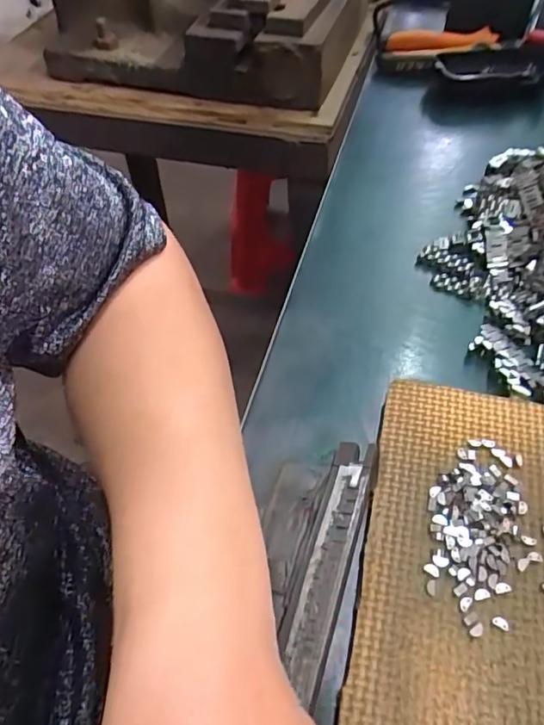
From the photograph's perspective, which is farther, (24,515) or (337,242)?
(337,242)

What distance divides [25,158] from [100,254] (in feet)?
0.156

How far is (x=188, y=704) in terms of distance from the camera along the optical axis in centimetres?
14.0

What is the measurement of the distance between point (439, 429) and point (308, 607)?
0.114 m

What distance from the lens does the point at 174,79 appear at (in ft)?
1.716

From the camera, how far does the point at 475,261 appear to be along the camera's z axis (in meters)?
0.354

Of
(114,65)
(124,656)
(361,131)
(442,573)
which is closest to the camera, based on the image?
(124,656)

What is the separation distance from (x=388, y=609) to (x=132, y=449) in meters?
0.127

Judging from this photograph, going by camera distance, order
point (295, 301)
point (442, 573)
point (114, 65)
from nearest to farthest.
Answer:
point (442, 573), point (295, 301), point (114, 65)

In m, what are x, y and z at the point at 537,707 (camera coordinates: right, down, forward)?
(0.102, 0.132, 0.204)

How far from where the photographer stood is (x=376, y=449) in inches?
10.61

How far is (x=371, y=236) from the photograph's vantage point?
39.5 centimetres

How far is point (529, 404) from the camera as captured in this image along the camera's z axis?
286 mm

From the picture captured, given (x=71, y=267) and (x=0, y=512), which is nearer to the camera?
(x=0, y=512)

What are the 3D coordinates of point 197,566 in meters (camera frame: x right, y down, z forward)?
(-0.024, 0.066, 0.172)

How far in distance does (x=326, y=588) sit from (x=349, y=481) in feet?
0.174

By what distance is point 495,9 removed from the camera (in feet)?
1.626

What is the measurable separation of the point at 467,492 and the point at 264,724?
0.148 metres

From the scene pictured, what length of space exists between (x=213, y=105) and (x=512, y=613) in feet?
1.593

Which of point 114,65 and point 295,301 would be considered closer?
point 295,301

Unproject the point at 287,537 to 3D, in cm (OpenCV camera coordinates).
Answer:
(0.7, 8.2, 24.8)

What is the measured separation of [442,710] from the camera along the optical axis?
0.669 ft

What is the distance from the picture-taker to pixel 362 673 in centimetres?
21.1
